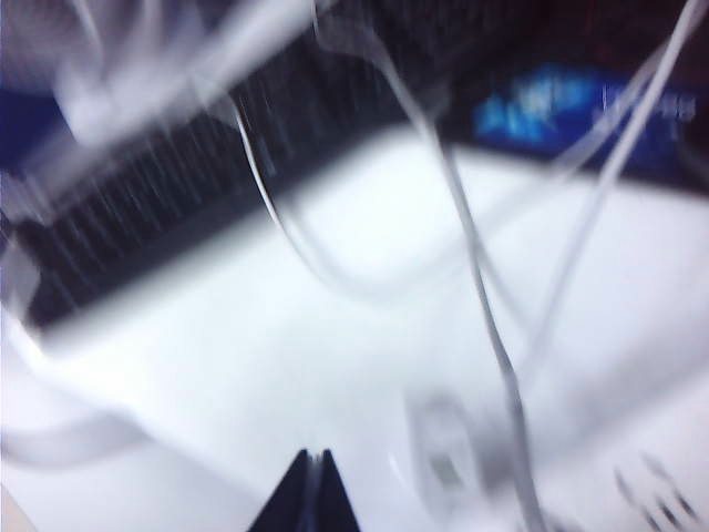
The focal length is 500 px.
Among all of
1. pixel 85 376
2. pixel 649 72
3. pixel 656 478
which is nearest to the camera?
pixel 656 478

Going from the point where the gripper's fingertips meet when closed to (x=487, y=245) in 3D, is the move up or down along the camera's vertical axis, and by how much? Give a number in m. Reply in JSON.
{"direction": "up", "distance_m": 0.048}

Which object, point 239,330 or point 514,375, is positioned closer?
point 514,375

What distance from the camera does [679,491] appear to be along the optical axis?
18.4 cm

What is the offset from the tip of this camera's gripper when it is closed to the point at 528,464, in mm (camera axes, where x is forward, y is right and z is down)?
(128, 83, 52)

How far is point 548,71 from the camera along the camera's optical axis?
0.992 feet

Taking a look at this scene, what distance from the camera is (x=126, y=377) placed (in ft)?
1.172

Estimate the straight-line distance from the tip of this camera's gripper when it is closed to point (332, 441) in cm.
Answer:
18.7

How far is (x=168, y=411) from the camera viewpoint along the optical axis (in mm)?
328

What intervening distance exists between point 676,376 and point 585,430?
43 mm

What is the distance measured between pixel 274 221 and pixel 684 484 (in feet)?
0.921

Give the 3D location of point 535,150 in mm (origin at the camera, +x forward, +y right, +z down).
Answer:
(293, 101, -66)

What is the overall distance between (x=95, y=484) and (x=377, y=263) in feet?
0.778

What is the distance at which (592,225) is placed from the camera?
26.6cm

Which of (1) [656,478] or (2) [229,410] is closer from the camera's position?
(1) [656,478]

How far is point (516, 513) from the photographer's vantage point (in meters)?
0.208

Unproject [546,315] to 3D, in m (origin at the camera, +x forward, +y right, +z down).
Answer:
(0.255, 0.094, 0.026)

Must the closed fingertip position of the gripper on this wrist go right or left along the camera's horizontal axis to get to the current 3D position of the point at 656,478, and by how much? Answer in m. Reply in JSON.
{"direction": "right", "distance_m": 0.120}

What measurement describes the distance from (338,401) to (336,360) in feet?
0.079

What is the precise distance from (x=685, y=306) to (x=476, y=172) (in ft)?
0.443

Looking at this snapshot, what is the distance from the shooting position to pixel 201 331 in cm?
34.8

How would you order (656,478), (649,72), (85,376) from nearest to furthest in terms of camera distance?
(656,478) → (649,72) → (85,376)

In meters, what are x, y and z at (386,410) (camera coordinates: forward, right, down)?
(0.268, 0.013, 0.078)

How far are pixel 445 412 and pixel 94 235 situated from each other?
309 mm

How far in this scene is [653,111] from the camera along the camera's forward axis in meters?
0.269

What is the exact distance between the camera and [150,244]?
1.232 ft

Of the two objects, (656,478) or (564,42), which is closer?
(656,478)
